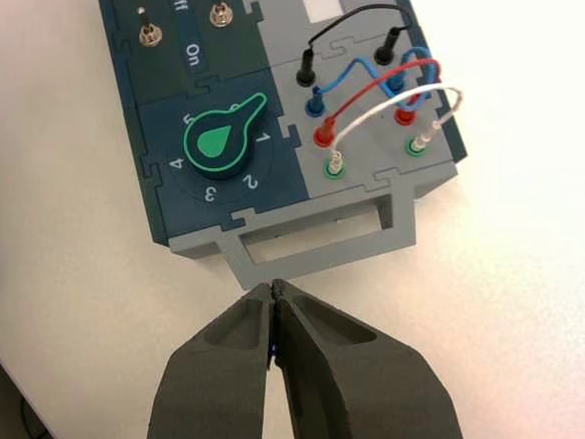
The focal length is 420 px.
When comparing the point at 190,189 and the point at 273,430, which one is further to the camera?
the point at 273,430

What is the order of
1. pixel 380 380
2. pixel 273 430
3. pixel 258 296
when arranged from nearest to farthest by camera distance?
pixel 380 380, pixel 258 296, pixel 273 430

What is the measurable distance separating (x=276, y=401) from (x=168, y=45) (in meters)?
0.294

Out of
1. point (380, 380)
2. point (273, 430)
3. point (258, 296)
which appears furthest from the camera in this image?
point (273, 430)

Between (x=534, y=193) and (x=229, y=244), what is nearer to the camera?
(x=229, y=244)

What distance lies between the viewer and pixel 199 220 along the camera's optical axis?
28.2cm

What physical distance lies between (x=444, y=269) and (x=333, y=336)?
289 millimetres

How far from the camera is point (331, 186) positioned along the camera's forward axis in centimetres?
28.8

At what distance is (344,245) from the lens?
0.283m

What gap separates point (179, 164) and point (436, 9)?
25.4 centimetres

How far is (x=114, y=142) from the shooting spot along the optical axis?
1.231 feet

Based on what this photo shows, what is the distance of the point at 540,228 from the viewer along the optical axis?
0.362 meters

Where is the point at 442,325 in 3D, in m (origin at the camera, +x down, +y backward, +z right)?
(0.085, -0.353, 0.119)

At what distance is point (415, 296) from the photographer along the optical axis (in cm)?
35.5

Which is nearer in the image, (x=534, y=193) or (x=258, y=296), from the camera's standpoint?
(x=258, y=296)

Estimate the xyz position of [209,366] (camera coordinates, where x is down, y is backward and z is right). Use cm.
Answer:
(2.8, -7.8, -1.6)

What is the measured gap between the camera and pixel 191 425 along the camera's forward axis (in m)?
0.068

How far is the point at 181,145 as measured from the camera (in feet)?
0.950

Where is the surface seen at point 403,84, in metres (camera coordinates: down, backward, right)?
(-0.092, -0.296, 0.074)

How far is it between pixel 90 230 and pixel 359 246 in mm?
241

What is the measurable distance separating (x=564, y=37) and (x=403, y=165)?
0.645ft

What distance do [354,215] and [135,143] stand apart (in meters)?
0.167

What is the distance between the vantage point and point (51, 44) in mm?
383
